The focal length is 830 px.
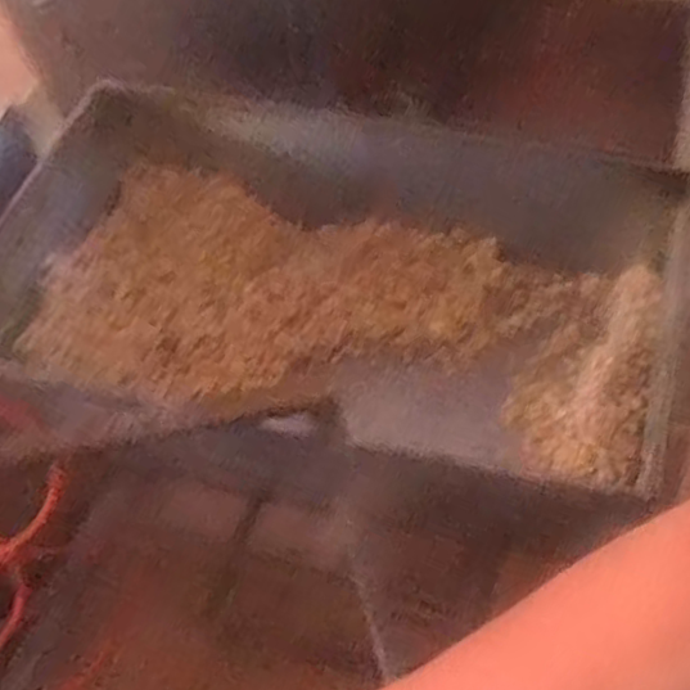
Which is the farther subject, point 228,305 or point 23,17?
point 23,17

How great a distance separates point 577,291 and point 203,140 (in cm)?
52.5

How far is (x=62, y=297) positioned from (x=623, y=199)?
69.5 cm

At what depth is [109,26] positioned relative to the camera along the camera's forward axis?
1354 millimetres

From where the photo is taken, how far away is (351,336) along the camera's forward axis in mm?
1072

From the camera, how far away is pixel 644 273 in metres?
1.044

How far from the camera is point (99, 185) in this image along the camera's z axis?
43.38 inches

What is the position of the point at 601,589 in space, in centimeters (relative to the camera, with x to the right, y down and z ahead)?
(11.3, 10.8, 34.7)

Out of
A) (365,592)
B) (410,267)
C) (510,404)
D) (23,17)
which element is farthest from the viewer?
(23,17)

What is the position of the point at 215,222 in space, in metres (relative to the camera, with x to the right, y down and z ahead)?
(-0.164, -0.156, 1.132)

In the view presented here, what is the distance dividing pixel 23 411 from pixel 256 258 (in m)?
0.348

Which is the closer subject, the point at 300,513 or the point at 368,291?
the point at 300,513

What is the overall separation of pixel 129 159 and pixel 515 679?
920mm

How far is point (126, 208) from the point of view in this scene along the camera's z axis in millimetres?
1111

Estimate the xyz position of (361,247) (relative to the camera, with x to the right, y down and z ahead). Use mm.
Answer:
(26, -127, 1117)

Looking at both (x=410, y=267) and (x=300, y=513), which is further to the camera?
(x=410, y=267)

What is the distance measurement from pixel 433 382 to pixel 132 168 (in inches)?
18.33

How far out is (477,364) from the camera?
103.2cm

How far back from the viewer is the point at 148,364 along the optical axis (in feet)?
3.467

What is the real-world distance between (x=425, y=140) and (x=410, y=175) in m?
0.058

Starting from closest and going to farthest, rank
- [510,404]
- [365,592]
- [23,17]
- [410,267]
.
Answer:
1. [365,592]
2. [510,404]
3. [410,267]
4. [23,17]

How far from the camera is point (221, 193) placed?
113.4 cm

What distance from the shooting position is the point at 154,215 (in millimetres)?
1121
